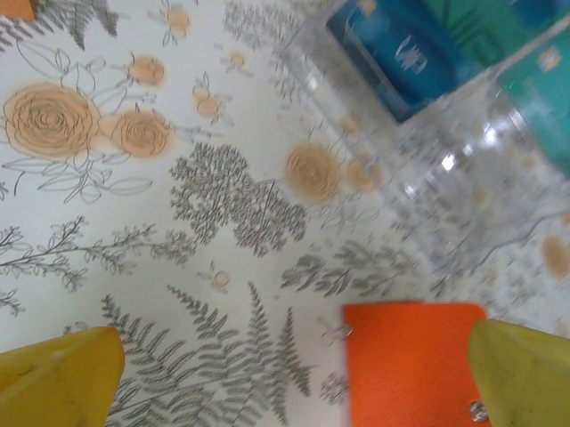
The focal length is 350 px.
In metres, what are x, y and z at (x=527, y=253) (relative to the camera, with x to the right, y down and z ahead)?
(0.214, 0.036, 0.306)

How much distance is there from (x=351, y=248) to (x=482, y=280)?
125 mm

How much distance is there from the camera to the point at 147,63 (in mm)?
199

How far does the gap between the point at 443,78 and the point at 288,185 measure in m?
0.12

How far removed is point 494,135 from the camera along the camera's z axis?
0.26 metres

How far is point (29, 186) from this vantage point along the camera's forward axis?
0.529ft

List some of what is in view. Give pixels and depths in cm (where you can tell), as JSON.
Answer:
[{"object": "clear tray", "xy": [463, 178]}, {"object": "flowered table", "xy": [134, 222], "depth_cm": 17.7}]

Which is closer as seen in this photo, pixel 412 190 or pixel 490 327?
pixel 490 327

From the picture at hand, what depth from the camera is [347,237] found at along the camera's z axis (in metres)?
0.23

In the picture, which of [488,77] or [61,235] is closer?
[61,235]

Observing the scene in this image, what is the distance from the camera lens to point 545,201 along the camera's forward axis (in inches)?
11.23

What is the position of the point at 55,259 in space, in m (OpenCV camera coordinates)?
(-0.107, 0.021, 0.159)

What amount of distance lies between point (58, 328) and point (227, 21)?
205 mm

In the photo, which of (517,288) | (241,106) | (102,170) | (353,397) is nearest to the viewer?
(102,170)

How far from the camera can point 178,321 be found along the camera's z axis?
0.574 ft

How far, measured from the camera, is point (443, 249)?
264mm

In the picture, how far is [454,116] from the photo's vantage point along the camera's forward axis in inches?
10.78

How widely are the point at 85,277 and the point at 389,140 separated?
0.22 metres
